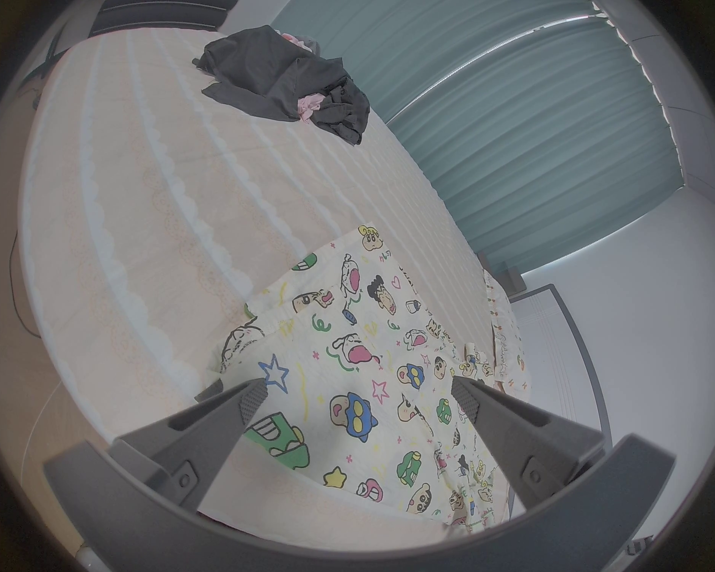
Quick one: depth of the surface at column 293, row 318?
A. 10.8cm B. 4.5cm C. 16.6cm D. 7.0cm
C.
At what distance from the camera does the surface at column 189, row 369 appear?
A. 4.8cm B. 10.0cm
B.
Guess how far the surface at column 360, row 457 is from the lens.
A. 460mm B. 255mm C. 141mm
C.
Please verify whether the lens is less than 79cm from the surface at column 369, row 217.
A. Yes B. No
A.
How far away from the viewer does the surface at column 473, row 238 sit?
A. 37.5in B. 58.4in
B.
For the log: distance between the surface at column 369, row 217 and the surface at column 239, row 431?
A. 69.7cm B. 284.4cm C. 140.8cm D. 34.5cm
D.
